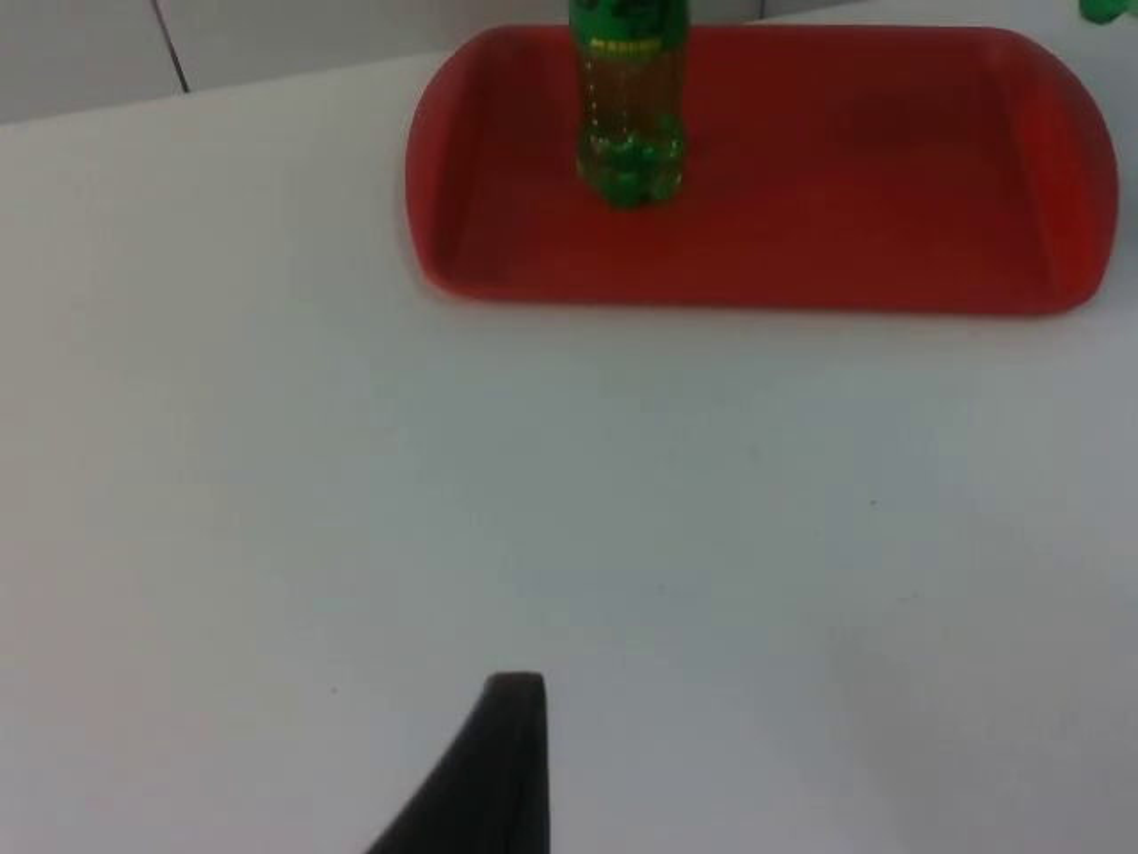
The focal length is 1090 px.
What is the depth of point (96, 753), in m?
0.427
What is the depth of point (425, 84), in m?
0.713
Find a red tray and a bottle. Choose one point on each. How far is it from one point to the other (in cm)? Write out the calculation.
Red tray: at (879, 168), depth: about 63.2 cm
Bottle: at (630, 40), depth: about 53.6 cm
Offset in the image plane: about 15.3 cm
Depth offset = 63.2 - 53.6 = 9.6 cm
Distance = sqrt(offset in the image plane^2 + depth offset^2) = sqrt(15.3^2 + 9.6^2) = 18.1 cm
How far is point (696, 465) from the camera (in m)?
0.505
